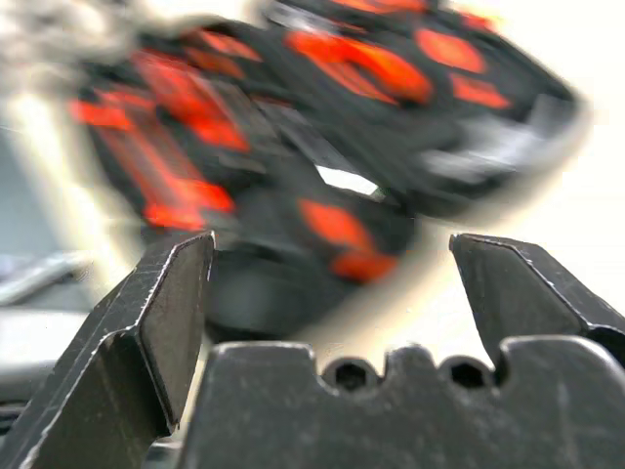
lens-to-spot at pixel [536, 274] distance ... 6.9 cm.
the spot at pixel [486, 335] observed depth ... 8.7 cm.
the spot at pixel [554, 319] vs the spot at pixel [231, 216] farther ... The spot at pixel [231, 216].
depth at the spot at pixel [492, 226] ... 21.3 cm.
